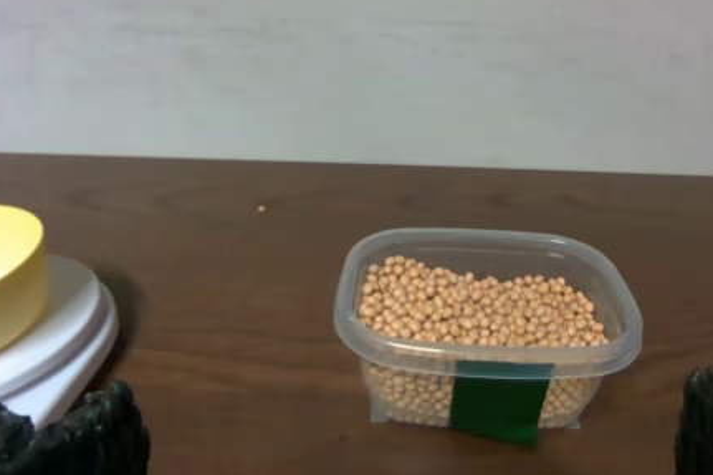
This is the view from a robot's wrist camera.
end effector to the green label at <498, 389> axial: 5.6 inches
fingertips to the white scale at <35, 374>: 10.9 inches
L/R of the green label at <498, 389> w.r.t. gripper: Right
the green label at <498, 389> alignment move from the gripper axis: 1.9 inches right, 4.1 inches down
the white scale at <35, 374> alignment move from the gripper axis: 7.8 inches left, 4.4 inches down
